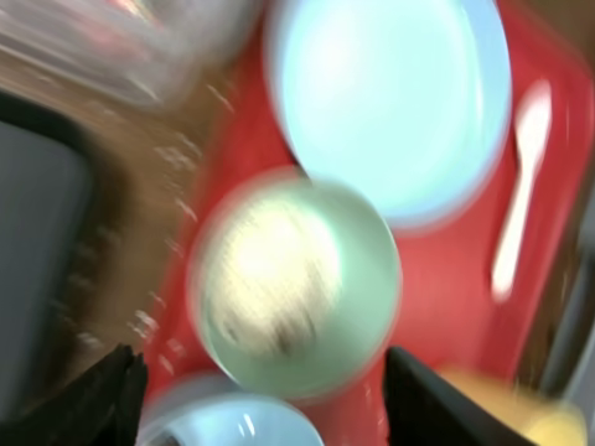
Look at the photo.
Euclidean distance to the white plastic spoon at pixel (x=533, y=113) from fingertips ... 332 millimetres
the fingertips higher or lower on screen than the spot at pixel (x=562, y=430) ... higher
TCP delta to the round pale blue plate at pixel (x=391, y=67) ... right 86 millimetres; up 48 millimetres; forward 218 millimetres
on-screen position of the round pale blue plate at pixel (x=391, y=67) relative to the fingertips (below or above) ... above
